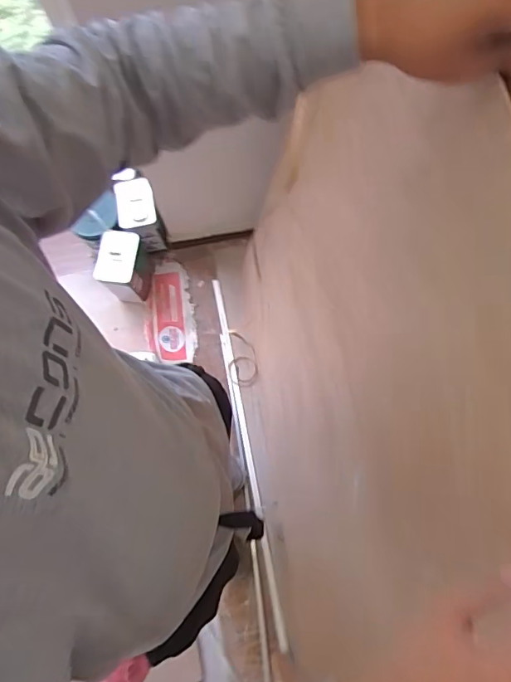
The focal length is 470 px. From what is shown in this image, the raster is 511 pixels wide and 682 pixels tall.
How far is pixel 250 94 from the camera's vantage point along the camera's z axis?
403mm

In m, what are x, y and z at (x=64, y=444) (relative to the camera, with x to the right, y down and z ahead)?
(-0.124, 0.067, 0.306)

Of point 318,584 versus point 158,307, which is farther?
point 158,307

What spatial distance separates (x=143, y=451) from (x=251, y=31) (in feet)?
1.108

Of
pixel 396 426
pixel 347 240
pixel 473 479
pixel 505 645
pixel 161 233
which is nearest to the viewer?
pixel 505 645

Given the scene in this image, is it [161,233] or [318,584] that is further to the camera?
[161,233]

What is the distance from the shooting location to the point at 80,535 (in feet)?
1.032

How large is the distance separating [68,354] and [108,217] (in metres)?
1.156

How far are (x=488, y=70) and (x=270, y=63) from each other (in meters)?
0.175

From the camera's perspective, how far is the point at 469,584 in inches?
14.43

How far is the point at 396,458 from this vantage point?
1321 millimetres

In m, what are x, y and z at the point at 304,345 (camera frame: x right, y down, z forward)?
(0.146, 0.014, 1.412)

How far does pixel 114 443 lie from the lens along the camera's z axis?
1.142ft

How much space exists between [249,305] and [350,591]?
845 millimetres

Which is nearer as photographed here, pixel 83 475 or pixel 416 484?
pixel 83 475

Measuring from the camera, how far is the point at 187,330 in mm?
1517

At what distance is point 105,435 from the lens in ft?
1.118

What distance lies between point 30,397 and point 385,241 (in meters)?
0.501

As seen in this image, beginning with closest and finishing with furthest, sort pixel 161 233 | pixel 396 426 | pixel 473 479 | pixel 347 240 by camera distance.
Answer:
pixel 347 240 < pixel 473 479 < pixel 396 426 < pixel 161 233

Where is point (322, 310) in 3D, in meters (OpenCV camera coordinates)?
(0.143, -0.065, 1.008)

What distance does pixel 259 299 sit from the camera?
1432mm

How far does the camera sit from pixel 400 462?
1311 mm

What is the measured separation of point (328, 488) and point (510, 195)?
1087 millimetres
